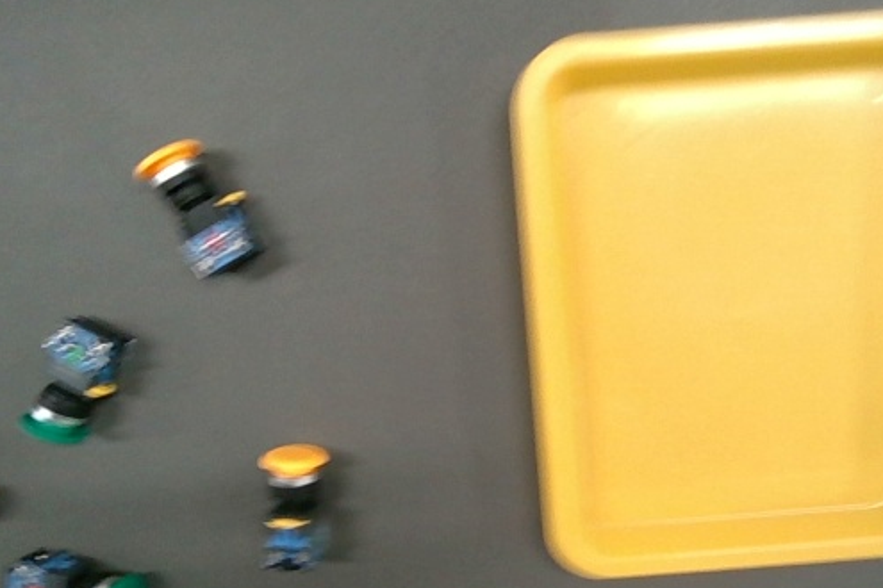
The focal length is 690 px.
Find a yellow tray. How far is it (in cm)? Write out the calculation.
Pixel: (759, 296)
Endpoints: (741, 23), (783, 565)
Size in pixels = √((783 - 741)² + (565 - 23)²) = 544 px
Physical size ≈ 33.6 cm
Depth = focal length · physical size / size in pixels = 690 · 33.6 / 544 = 42.6 cm
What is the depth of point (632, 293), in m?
0.445
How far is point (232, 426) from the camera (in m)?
0.472
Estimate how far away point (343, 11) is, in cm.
41.3
